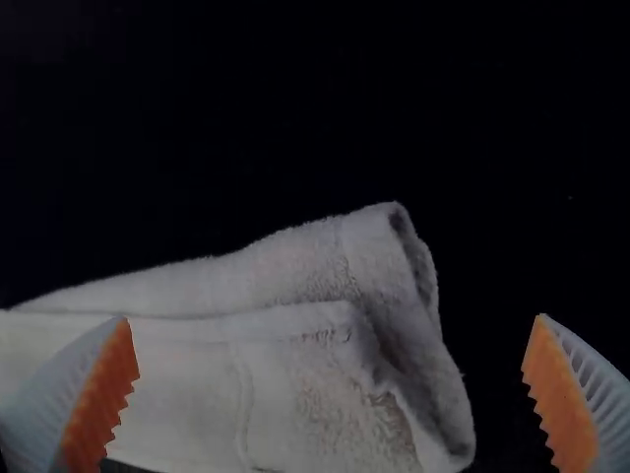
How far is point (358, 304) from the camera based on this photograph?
0.541ft

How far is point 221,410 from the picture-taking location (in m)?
0.20

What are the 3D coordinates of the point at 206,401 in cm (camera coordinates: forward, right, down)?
(20.9, -4.7, 6.3)

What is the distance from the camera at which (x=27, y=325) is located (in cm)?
33.8

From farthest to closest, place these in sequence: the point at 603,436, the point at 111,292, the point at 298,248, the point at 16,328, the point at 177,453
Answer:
the point at 16,328, the point at 111,292, the point at 177,453, the point at 298,248, the point at 603,436

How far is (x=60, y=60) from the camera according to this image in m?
0.39

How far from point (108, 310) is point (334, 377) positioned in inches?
6.14

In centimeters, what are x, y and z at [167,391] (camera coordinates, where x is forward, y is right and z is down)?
(22.5, -6.8, 6.4)

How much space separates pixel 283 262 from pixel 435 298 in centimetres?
5.1

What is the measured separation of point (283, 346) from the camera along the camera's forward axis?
17.6cm

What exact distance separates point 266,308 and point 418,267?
0.05m

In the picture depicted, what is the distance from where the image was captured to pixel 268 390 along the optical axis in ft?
0.60

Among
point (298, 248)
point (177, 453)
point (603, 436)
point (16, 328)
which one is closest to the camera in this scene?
point (603, 436)

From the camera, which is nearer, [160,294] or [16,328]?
[160,294]

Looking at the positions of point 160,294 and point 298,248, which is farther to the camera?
point 160,294

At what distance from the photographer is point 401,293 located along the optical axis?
0.518 feet

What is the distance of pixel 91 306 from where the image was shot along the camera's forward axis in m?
0.28

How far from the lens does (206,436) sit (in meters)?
0.21

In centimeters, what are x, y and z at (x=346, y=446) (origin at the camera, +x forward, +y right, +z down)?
(16.1, 0.7, 6.3)

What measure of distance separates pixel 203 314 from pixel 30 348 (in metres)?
0.21

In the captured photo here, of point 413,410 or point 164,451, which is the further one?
point 164,451

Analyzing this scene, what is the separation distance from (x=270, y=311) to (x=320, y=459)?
0.05m

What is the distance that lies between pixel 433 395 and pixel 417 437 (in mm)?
16
